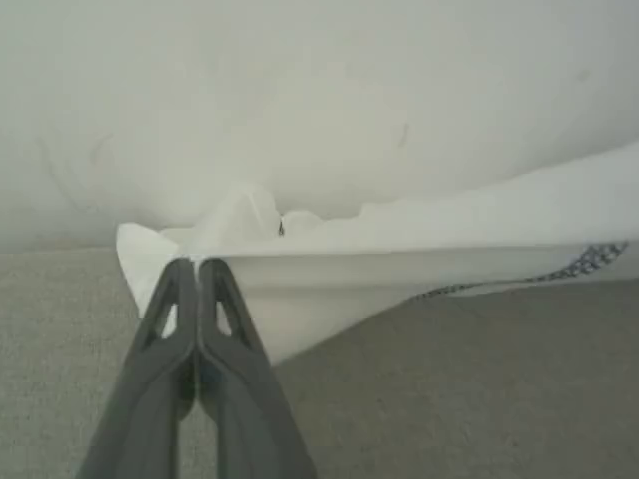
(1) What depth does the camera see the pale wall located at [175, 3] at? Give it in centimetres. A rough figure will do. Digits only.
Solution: 28
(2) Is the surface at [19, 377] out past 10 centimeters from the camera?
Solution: yes
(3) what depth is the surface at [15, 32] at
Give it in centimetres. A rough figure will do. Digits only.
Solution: 27
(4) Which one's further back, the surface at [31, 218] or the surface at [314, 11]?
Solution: surface at [31, 218]
